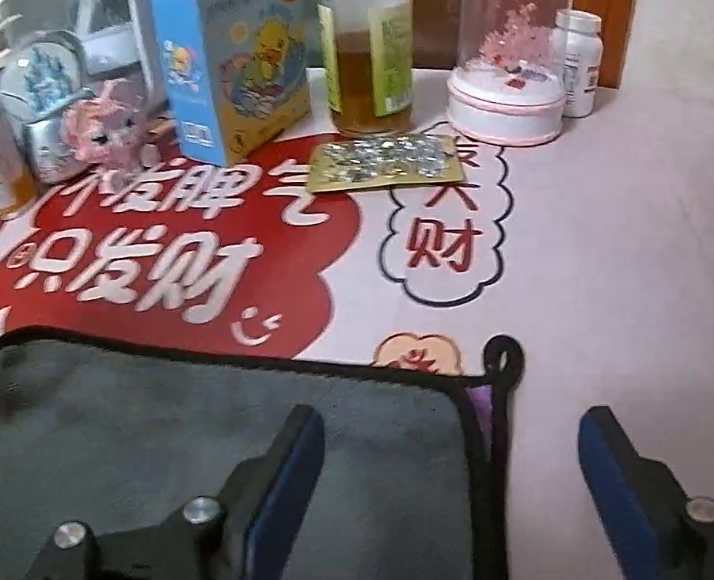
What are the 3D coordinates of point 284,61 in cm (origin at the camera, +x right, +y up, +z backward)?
(-7.1, 19.9, -39.2)

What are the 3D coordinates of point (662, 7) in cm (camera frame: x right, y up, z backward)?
(32.1, 32.0, -39.0)

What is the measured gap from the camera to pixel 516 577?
157 mm

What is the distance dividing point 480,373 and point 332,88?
0.27m

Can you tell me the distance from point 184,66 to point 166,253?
14.7 centimetres

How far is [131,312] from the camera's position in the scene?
0.28 meters

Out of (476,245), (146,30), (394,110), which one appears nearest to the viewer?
(476,245)

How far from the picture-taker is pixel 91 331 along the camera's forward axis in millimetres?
276

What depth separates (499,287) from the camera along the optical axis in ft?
0.87

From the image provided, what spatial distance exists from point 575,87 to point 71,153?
47.8cm

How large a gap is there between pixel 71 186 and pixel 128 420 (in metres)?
0.30

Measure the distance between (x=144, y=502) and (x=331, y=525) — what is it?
86 millimetres

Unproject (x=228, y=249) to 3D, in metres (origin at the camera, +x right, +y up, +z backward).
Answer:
(-0.086, 0.026, -0.315)

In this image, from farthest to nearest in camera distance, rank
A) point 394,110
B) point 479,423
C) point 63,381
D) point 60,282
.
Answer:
1. point 394,110
2. point 60,282
3. point 63,381
4. point 479,423

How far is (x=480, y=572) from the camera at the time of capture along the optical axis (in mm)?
151

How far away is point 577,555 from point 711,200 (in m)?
0.30

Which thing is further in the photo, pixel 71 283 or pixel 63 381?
pixel 71 283

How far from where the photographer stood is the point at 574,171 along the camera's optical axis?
0.34m

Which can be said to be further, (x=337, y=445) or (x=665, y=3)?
(x=665, y=3)

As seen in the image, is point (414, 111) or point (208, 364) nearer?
point (208, 364)

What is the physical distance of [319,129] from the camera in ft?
1.39

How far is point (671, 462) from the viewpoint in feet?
0.58

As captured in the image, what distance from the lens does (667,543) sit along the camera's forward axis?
59 mm
